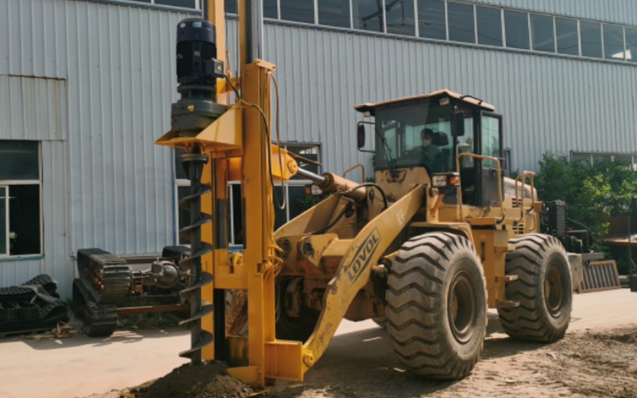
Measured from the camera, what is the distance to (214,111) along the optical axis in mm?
6246

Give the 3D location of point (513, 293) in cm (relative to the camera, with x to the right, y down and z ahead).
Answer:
(257, 126, 922)

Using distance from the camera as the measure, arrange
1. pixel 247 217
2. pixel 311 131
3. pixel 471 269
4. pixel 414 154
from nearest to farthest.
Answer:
1. pixel 247 217
2. pixel 471 269
3. pixel 414 154
4. pixel 311 131

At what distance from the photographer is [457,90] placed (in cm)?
1879

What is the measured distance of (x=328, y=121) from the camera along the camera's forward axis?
1680 centimetres

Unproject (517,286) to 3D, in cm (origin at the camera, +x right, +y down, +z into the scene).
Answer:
(263, 115, 919)

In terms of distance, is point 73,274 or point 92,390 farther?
point 73,274

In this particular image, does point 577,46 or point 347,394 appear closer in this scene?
point 347,394

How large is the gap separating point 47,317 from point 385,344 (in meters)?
5.80

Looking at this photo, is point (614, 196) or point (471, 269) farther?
point (614, 196)

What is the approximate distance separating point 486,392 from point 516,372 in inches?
38.5

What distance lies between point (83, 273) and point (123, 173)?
242 cm

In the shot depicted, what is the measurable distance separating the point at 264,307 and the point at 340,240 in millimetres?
1553

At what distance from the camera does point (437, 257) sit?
23.3ft

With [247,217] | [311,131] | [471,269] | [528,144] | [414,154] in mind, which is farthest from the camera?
[528,144]

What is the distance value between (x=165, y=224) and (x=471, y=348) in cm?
884

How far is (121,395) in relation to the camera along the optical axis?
6.22 meters

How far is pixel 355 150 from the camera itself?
55.9 feet

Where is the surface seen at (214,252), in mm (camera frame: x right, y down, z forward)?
(-991, 512, 6661)

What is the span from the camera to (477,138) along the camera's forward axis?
9450 mm

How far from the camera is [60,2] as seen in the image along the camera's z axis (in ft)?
45.8

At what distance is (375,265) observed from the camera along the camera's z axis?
737cm

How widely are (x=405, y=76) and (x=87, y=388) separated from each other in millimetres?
12616
